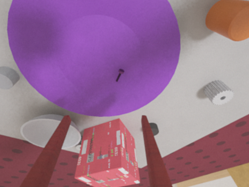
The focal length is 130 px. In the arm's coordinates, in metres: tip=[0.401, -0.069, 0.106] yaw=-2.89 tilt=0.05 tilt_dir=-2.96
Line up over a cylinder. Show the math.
Cylinder: pixel (236, 18)
Going straight down, the gripper lands at: (107, 82)
Offset right in the image ≈ 0.111 m
Offset up in the image ≈ 0.086 m
Image right, in the arm's axes = (cos(yaw), sin(yaw)) = (cos(-2.89), sin(-2.89)) = (-0.969, -0.249)
Image up, in the arm's axes = (-sin(yaw), cos(yaw)) = (0.249, -0.969)
Move = offset right * image right + offset up * image up = 0.111 * (-0.969, -0.249) + 0.086 * (0.249, -0.969) = (-0.086, -0.111) m
New position = tip + move = (0.401, -0.069) + (-0.086, -0.111) = (0.315, -0.180) m
Distance to move = sqrt((-0.086)^2 + (-0.111)^2) = 0.140 m
Lined up to begin with (within 0.02 m)? 0.140 >= 0.02, so no
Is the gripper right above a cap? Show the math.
Cap: pixel (4, 77)
Going straight down, the gripper lands at: (107, 82)
Offset right in the image ≈ -0.120 m
Offset up in the image ≈ 0.019 m
Image right, in the arm's axes = (cos(yaw), sin(yaw)) = (cos(-2.89), sin(-2.89)) = (-0.969, -0.249)
Image up, in the arm's axes = (-sin(yaw), cos(yaw)) = (0.249, -0.969)
Move = offset right * image right + offset up * image up = -0.120 * (-0.969, -0.249) + 0.019 * (0.249, -0.969) = (0.121, 0.011) m
New position = tip + move = (0.401, -0.069) + (0.121, 0.011) = (0.522, -0.058) m
Distance to move = sqrt(0.121^2 + 0.011^2) = 0.121 m
Lined up (within 0.02 m)? 0.121 >= 0.02, so no
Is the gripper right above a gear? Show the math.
Gear: pixel (218, 92)
Going straight down, the gripper lands at: (107, 82)
Offset right in the image ≈ 0.154 m
Offset up in the image ≈ -0.011 m
Image right, in the arm's axes = (cos(yaw), sin(yaw)) = (cos(-2.89), sin(-2.89)) = (-0.969, -0.249)
Image up, in the arm's axes = (-sin(yaw), cos(yaw)) = (0.249, -0.969)
Move = offset right * image right + offset up * image up = 0.154 * (-0.969, -0.249) + (-0.011) * (0.249, -0.969) = (-0.152, -0.028) m
New position = tip + move = (0.401, -0.069) + (-0.152, -0.028) = (0.249, -0.097) m
Distance to move = sqrt((-0.152)^2 + (-0.028)^2) = 0.155 m
Lined up (within 0.02 m)? 0.155 >= 0.02, so no
